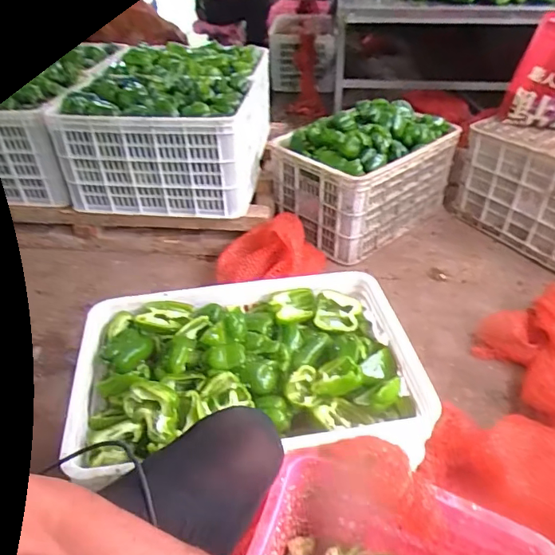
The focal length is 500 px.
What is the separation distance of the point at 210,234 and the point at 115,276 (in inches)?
11.20

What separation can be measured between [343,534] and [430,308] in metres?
0.680

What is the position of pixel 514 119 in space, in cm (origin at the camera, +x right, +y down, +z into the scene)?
(68.2, -45.5, 142.8)

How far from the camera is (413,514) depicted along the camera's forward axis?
0.611 metres

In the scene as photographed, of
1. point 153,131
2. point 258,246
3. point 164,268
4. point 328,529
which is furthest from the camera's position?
point 164,268

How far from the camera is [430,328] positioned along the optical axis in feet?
4.008

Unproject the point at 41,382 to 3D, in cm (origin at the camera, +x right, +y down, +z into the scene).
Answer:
(-51.4, 22.9, 108.4)

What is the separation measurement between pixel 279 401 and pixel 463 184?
106.7 centimetres

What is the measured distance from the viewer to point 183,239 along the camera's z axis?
4.525 ft

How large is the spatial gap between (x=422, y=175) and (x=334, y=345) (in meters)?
0.775

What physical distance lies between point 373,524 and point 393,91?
1636 millimetres

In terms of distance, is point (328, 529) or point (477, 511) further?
point (328, 529)

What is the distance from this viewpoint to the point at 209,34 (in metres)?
2.165

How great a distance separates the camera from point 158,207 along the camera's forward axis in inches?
51.56

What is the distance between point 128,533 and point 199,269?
1048 millimetres

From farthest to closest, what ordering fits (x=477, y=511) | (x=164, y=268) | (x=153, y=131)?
(x=164, y=268) → (x=153, y=131) → (x=477, y=511)

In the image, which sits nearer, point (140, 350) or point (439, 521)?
point (439, 521)

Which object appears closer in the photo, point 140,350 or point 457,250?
point 140,350

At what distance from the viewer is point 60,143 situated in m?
1.194

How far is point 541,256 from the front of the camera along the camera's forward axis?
1360 mm

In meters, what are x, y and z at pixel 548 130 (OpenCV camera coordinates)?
(0.758, -0.412, 1.391)

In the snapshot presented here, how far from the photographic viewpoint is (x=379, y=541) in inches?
27.97

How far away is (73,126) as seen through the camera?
115.6 cm
